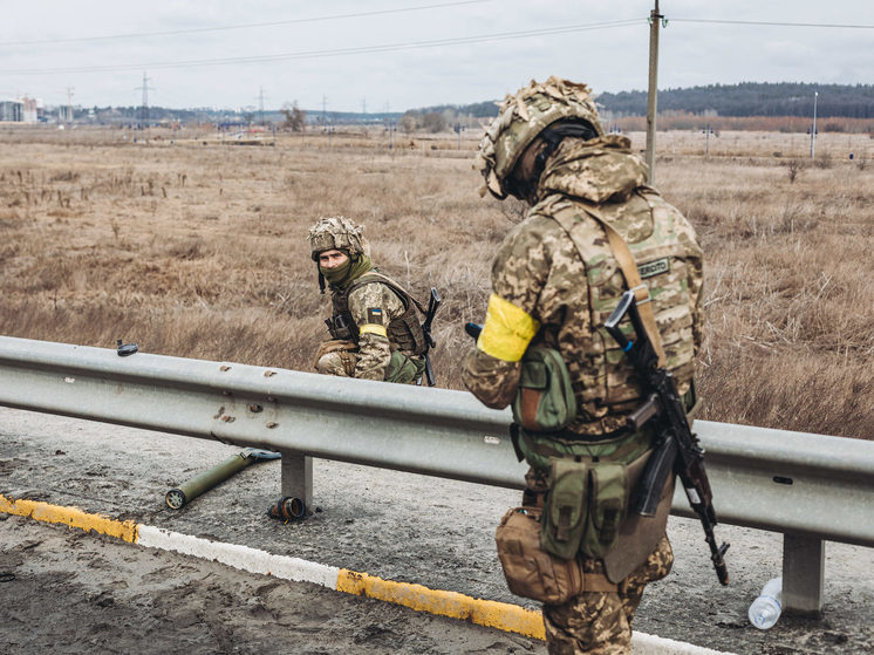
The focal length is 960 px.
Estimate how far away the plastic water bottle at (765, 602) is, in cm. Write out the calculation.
Endpoints: (781, 578), (750, 623)
Physical size: about 19.0 cm
Apparent size = sqrt((781 - 750)^2 + (623 - 578)^2) = 55 px
Depth = focal length * physical size / apparent size = 960 * 19.0 / 55 = 331.6 cm
